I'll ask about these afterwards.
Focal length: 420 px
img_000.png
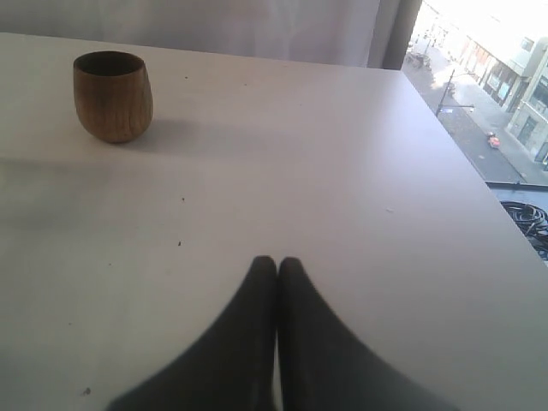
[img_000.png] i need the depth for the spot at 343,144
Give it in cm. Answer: 50.5 centimeters
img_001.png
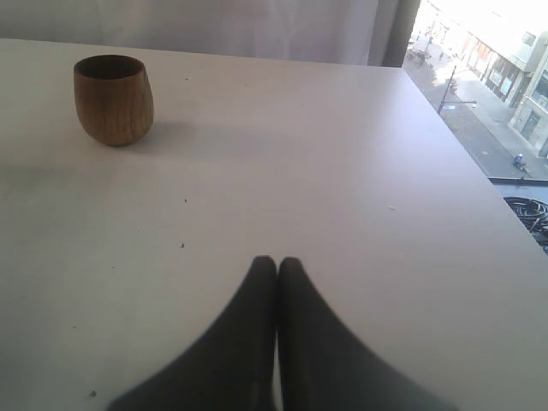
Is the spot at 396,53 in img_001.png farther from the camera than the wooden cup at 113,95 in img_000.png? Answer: yes
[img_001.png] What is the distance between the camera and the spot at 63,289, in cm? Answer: 30.4 centimeters
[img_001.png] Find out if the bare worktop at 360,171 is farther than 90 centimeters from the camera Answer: no
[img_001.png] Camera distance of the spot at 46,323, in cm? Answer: 28.2 centimeters
